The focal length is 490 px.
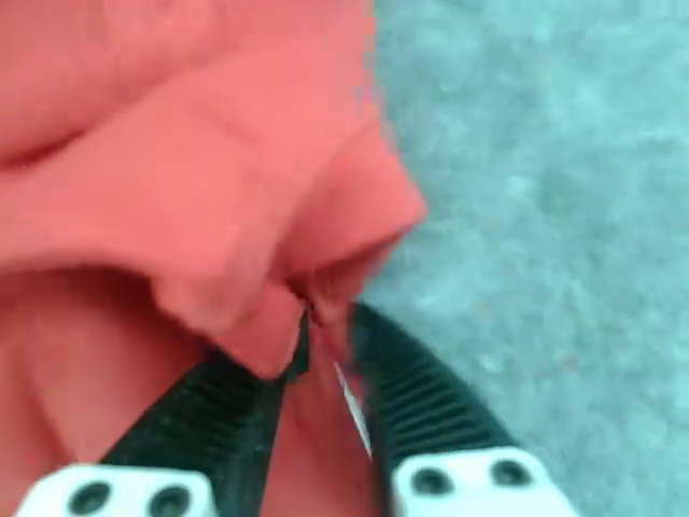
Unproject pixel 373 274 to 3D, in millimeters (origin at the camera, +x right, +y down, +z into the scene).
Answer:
(8, 5, 118)

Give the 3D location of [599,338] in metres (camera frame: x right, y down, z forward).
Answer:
(0.069, 0.023, 0.130)

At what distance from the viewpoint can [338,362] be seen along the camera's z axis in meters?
0.122

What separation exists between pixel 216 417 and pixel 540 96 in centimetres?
9.6

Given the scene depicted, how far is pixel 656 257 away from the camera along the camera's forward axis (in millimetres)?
124

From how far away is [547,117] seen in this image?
4.41 inches

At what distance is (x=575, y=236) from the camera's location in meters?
0.121

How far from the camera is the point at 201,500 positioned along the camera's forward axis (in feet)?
0.235

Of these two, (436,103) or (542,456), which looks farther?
(542,456)

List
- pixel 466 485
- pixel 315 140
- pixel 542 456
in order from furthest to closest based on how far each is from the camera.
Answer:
pixel 542 456
pixel 315 140
pixel 466 485

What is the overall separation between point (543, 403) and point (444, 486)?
0.071 meters

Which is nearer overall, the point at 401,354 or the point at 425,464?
the point at 425,464

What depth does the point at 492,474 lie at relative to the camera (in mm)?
76

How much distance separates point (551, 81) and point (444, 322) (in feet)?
0.203

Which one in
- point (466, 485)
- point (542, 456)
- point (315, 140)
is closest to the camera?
point (466, 485)

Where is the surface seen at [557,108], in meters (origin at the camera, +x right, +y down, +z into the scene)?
(0.050, -0.033, 0.112)

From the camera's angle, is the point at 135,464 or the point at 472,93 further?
the point at 472,93

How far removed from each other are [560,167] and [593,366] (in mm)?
56

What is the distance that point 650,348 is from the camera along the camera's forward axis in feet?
0.433

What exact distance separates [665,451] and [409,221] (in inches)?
4.20

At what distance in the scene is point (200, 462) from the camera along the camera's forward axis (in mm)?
80

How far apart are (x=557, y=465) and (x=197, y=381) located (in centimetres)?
10.6

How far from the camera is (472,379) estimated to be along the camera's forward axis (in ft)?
0.427
